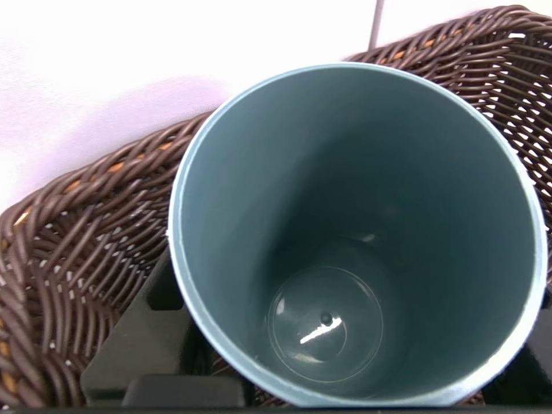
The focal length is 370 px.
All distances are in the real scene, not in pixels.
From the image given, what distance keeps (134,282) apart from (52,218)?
0.053m

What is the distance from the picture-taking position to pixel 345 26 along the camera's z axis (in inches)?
6.56

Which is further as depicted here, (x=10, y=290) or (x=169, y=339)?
(x=10, y=290)

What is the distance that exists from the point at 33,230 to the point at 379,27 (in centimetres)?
17.0

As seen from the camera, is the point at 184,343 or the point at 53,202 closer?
the point at 184,343

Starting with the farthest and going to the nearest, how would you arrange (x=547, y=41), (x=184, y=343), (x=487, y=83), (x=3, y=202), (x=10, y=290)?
(x=487, y=83), (x=547, y=41), (x=3, y=202), (x=10, y=290), (x=184, y=343)

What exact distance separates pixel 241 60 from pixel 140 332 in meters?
0.112

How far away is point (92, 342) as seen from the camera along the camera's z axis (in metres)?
0.143

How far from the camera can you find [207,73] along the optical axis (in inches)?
5.91

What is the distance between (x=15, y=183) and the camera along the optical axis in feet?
0.473

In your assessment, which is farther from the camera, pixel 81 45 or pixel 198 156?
pixel 81 45

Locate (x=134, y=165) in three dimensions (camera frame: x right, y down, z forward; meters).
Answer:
(-0.054, -0.016, 0.146)

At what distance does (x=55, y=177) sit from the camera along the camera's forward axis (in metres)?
0.150

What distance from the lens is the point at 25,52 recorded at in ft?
0.377

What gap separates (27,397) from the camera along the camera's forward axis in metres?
0.106

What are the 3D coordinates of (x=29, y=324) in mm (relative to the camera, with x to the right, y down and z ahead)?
(-75, 36, 118)

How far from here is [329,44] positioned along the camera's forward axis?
16.9 cm

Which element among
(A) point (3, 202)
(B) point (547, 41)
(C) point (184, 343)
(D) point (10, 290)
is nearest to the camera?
(C) point (184, 343)

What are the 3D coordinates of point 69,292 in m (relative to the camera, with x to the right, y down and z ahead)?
(-0.078, 0.033, 0.145)

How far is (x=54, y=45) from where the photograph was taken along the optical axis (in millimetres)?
118

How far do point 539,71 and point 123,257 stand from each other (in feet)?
0.798

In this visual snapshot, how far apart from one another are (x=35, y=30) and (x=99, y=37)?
1.7 centimetres

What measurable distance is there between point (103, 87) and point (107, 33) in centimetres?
1.9
